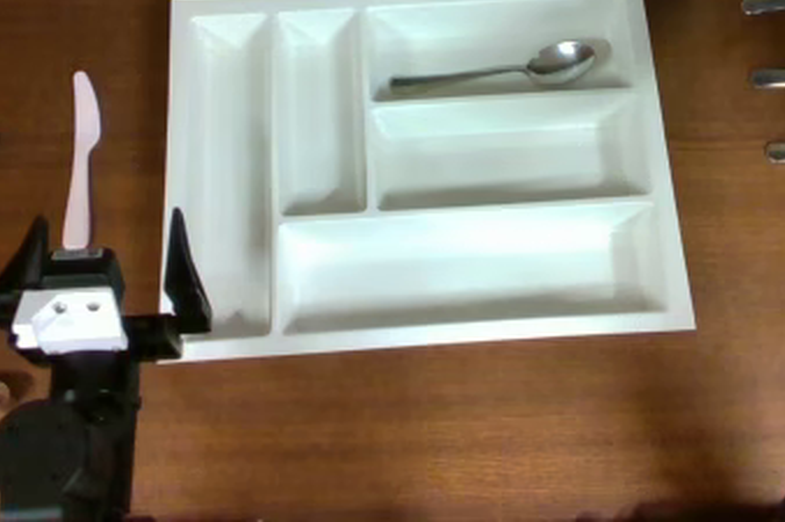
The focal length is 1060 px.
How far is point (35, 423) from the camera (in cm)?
60.0
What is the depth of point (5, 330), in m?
0.728
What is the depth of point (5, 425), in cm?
60.0
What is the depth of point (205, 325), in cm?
75.3
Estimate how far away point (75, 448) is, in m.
0.593
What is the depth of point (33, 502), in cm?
58.0
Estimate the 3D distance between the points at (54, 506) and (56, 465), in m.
0.022
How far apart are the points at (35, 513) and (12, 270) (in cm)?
19.4
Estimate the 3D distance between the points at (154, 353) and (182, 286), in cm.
6.4
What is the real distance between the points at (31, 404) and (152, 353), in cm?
13.2
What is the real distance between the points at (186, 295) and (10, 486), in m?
0.167
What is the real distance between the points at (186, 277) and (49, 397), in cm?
12.9
